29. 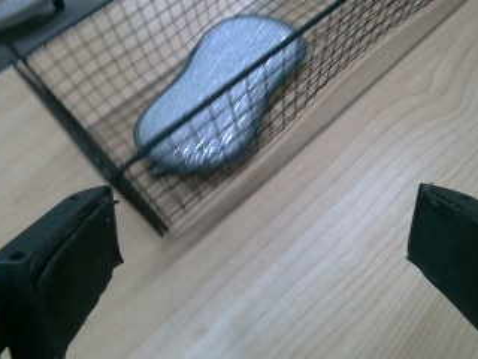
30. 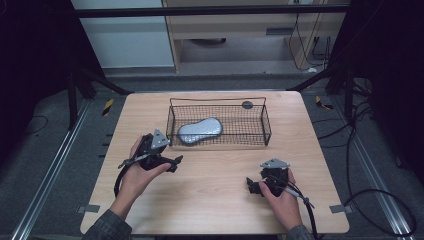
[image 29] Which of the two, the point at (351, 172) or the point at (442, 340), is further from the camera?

point at (351, 172)

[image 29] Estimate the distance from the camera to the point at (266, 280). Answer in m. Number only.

0.195

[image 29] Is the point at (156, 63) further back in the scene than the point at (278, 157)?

yes

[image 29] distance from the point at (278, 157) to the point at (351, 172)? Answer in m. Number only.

0.051

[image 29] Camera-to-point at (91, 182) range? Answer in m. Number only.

0.254

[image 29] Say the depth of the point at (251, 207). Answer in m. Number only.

0.221

